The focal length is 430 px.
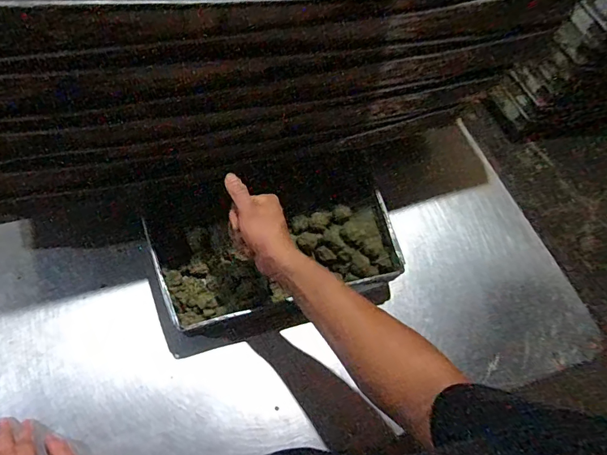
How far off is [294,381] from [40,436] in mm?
350

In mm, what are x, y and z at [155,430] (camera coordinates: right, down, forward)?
(-208, 286, 566)

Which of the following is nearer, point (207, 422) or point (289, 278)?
point (289, 278)

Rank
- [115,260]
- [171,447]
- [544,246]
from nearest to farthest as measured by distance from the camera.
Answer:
[171,447]
[115,260]
[544,246]

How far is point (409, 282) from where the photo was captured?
0.73m

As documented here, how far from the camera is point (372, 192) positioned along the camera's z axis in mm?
705

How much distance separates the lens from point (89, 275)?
63.4 centimetres

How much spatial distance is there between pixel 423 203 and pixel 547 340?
291 mm

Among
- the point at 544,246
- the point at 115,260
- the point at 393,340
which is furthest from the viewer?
the point at 544,246

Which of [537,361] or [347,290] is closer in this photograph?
[347,290]

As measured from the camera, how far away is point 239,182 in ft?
1.76

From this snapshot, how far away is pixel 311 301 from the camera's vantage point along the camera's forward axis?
0.50 m

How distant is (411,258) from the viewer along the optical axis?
746 millimetres

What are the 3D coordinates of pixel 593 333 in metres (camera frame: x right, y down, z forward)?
(0.454, 0.171, 0.739)

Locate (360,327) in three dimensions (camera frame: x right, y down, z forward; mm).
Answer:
(61, 113, 485)

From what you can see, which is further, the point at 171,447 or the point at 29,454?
the point at 171,447

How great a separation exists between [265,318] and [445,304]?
12.12 inches

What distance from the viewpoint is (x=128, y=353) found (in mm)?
594

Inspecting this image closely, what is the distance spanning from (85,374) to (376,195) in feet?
1.70

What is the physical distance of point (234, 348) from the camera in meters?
0.62

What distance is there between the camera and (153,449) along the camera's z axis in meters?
0.56

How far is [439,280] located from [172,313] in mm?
441

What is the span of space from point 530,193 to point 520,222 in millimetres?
82
